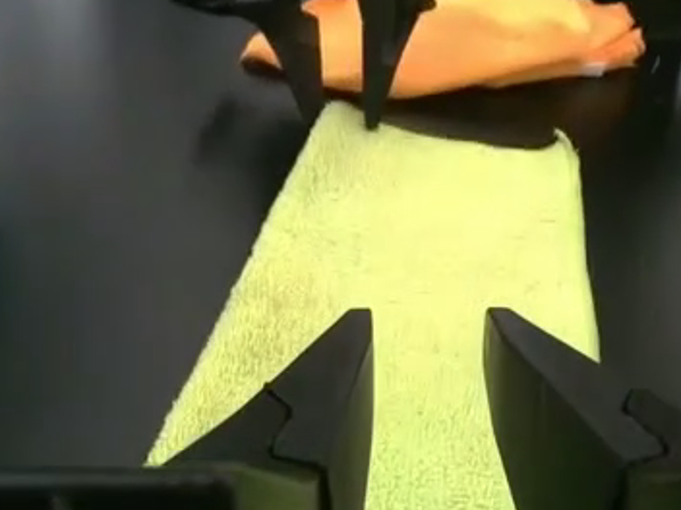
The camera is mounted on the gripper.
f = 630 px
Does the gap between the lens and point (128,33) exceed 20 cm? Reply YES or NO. YES
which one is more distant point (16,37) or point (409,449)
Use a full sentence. Looking at point (16,37) and point (409,449), the one further back is point (16,37).
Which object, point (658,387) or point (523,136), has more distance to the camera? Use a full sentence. Looking at point (658,387) and point (523,136), the one further back is point (523,136).
